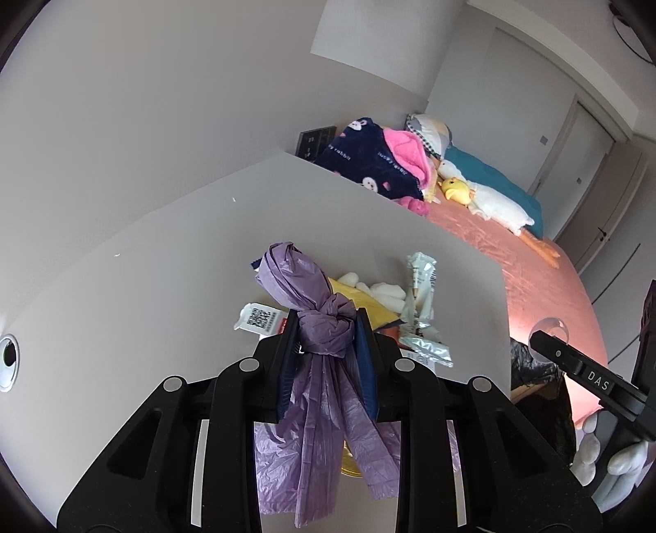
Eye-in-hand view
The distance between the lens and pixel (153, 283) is 0.203 m.
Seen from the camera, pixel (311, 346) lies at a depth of 0.109 m.
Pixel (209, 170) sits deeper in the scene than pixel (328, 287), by 0.202 m.
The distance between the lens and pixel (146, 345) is 0.161 m.
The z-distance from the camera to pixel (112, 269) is 0.193 m.
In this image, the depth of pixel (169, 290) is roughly 0.204 m.
